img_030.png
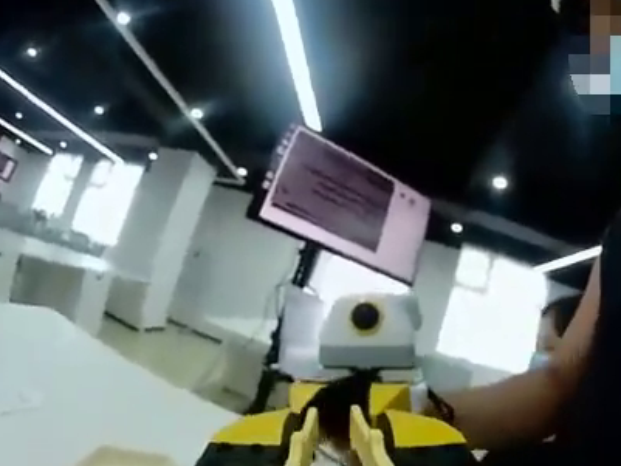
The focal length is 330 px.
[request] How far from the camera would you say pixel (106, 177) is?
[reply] 4.91 m
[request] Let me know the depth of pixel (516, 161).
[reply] 2.73 m
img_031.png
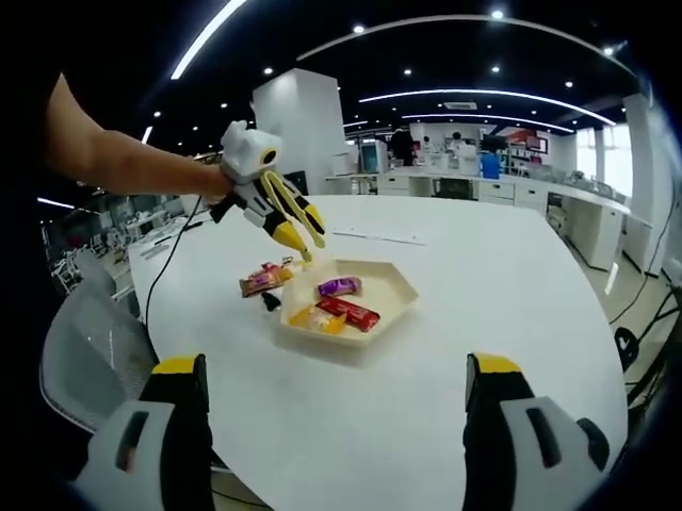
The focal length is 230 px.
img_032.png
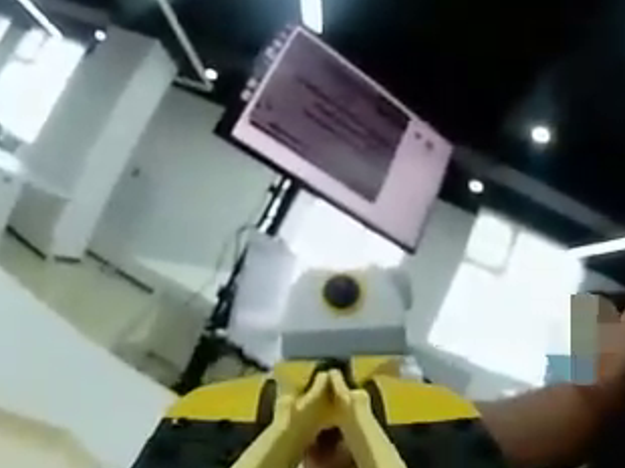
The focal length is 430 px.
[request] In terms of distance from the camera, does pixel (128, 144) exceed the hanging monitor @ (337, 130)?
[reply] Yes
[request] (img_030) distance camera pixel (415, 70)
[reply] 2.26 m
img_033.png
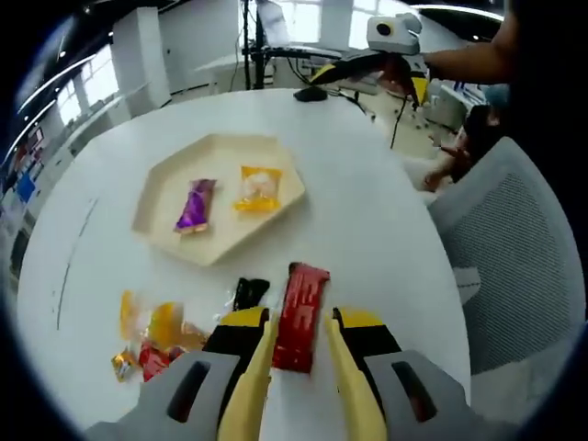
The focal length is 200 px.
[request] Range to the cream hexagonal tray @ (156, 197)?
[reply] 0.21 m
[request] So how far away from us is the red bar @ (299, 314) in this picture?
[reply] 0.14 m
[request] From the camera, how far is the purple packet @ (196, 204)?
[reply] 0.19 m
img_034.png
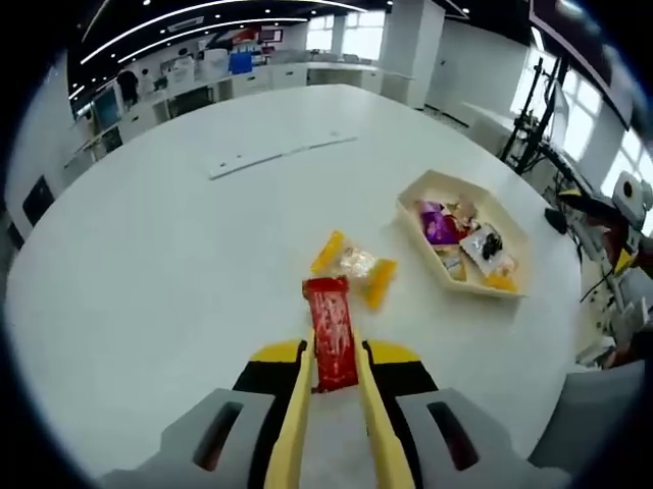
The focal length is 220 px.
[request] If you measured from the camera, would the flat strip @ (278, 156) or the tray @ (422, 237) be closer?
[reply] The tray
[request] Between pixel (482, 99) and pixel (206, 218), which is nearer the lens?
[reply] Pixel (206, 218)
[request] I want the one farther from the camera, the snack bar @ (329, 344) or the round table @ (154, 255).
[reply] The round table
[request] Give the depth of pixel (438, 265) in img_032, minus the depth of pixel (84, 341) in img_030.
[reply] 3.93 m
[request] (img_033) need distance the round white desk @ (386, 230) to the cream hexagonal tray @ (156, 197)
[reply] 0.29 m
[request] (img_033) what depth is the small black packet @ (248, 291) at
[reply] 0.15 m
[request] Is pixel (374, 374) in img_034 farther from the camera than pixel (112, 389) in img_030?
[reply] No
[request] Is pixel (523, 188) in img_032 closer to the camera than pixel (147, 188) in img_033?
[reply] No
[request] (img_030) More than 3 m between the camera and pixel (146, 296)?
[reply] Yes
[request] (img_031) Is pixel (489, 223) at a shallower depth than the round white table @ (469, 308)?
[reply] No
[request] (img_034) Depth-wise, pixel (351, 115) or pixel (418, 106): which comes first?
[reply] Pixel (351, 115)
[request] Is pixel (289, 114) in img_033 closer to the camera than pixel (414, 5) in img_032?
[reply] Yes
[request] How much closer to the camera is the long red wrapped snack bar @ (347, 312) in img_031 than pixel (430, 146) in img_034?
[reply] 0.12 m
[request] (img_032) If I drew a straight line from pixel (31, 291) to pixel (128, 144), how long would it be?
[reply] 2.20 m
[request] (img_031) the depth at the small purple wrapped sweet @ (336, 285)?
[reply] 0.37 m
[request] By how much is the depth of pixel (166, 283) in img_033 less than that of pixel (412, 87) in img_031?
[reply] 3.58 m
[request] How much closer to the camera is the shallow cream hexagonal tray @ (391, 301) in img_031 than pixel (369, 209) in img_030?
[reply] 0.71 m
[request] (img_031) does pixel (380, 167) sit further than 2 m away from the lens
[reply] Yes
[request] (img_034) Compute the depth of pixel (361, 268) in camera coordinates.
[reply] 0.19 m
